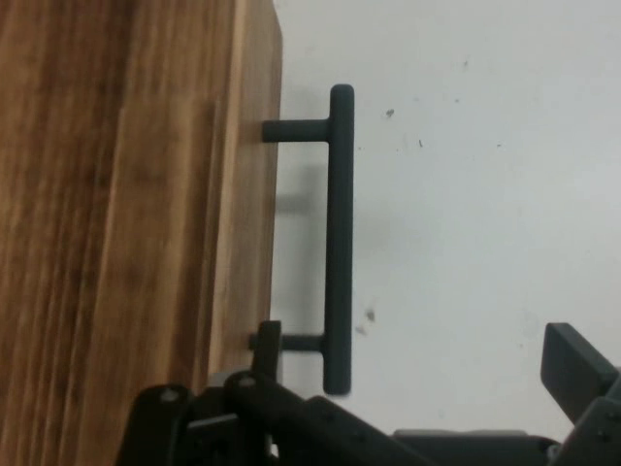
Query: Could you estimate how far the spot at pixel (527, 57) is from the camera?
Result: Looks like 425 mm.
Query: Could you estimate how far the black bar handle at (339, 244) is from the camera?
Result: Looks like 322 mm.
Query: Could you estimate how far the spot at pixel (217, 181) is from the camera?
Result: Looks like 269 mm.
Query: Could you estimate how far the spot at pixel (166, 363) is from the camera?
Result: Looks like 247 mm.
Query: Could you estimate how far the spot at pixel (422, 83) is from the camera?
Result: Looks like 431 mm.
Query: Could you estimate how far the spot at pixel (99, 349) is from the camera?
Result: Looks like 252 mm.
